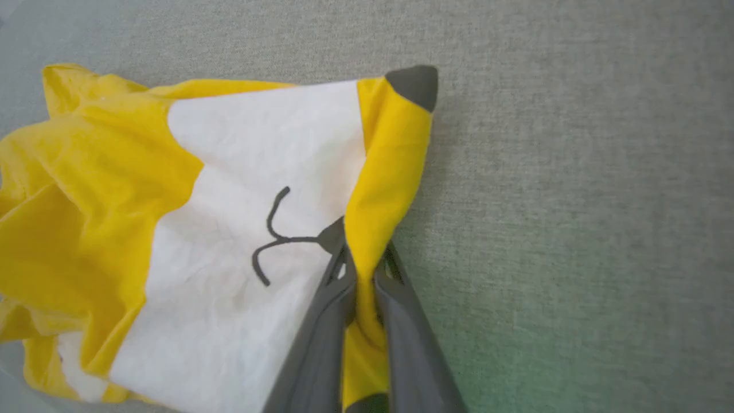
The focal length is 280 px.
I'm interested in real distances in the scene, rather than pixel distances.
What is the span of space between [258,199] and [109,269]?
0.066 meters

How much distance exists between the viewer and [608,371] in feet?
0.273

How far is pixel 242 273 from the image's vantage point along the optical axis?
97mm

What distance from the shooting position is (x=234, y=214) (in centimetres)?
10.4

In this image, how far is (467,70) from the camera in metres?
0.110

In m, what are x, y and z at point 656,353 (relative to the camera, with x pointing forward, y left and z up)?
(0.080, -0.088, -0.045)

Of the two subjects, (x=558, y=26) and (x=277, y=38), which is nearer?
(x=558, y=26)

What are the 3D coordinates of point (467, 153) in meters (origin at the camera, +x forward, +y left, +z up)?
(0.104, -0.038, 0.019)

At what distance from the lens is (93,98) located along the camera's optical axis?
0.129 metres

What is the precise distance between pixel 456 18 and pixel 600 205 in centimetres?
9.3

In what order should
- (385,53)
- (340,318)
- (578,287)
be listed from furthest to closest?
(385,53) → (578,287) → (340,318)

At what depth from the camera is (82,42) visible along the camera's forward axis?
0.691 ft

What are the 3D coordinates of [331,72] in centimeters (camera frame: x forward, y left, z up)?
(12.7, 1.5, 6.0)

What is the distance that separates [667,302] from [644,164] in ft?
0.142

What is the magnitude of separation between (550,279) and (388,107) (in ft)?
0.248

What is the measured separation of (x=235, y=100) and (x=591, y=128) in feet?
0.410

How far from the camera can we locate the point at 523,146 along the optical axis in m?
0.099

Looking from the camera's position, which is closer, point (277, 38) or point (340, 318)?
point (340, 318)

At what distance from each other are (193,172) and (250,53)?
2.96 inches

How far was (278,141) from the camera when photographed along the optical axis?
0.314ft

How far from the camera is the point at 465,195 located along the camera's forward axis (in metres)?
0.101

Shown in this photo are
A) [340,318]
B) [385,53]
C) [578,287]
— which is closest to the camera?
[340,318]

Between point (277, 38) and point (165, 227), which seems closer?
point (165, 227)
